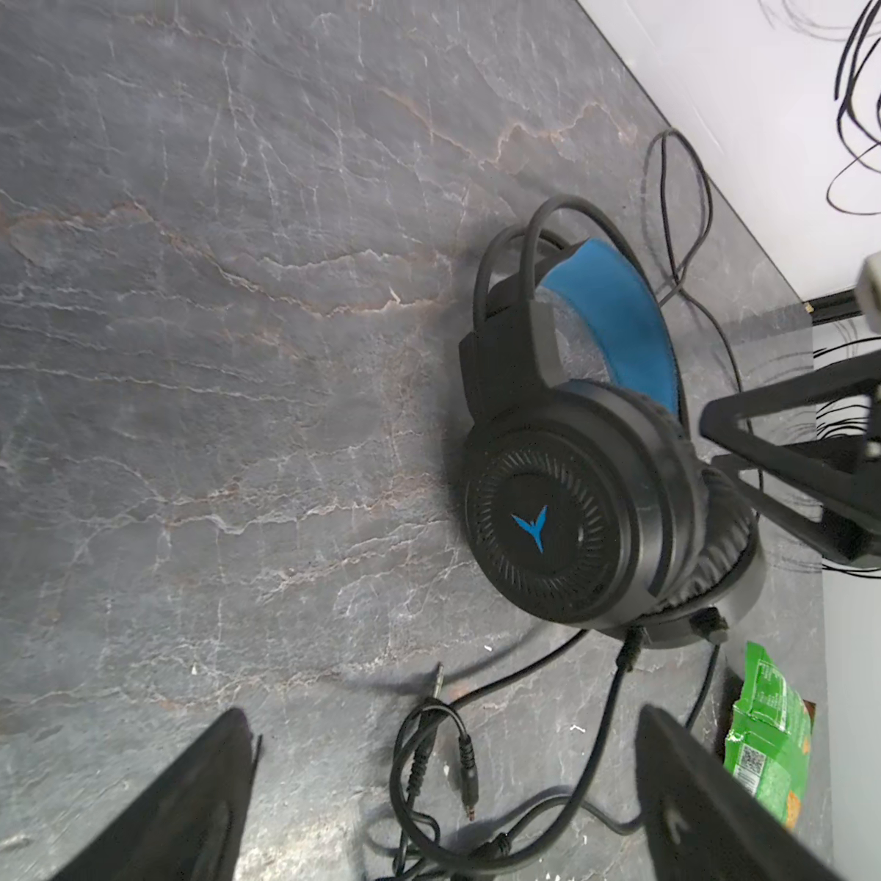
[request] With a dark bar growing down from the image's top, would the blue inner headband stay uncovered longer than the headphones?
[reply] No.
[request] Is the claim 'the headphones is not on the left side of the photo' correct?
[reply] Yes.
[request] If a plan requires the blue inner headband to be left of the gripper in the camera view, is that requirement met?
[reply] No.
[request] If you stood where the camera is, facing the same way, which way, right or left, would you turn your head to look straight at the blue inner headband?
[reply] Right.
